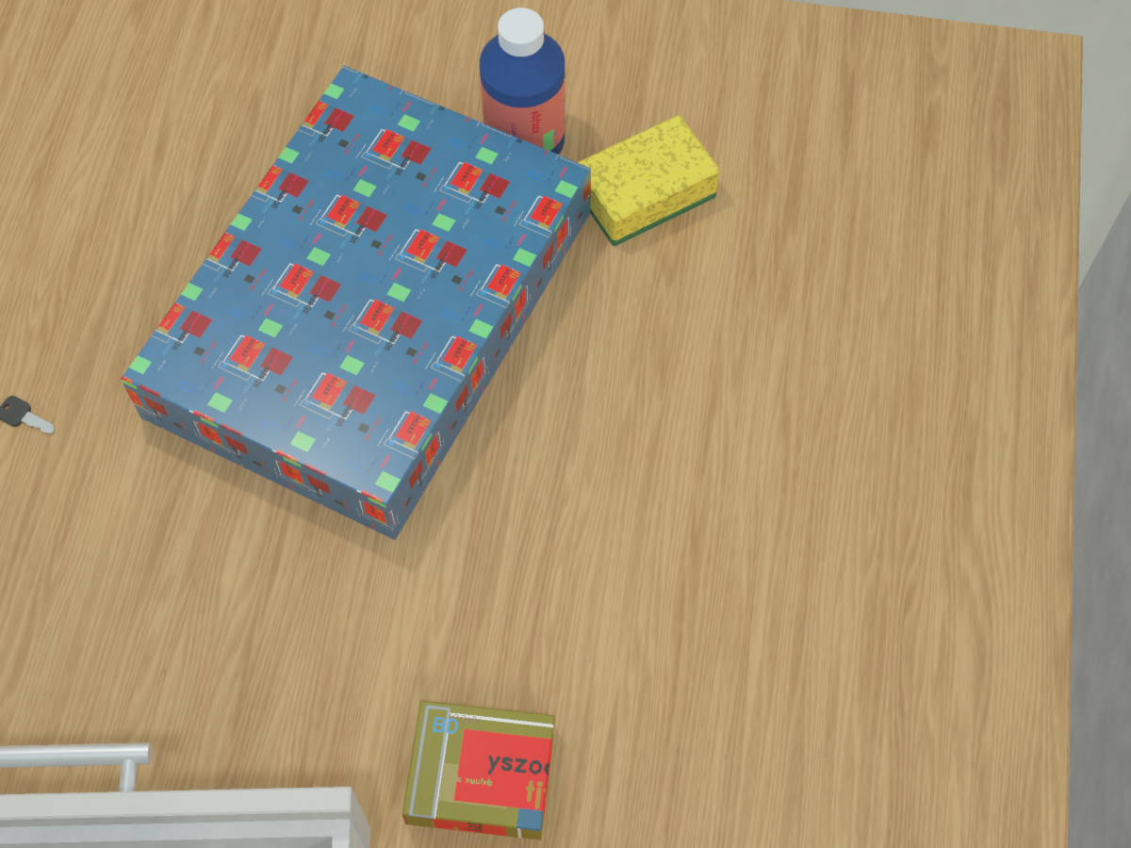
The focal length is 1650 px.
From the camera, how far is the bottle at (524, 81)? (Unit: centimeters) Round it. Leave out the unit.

110

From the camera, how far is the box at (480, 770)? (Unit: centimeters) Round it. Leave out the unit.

96

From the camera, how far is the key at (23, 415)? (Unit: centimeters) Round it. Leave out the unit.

109

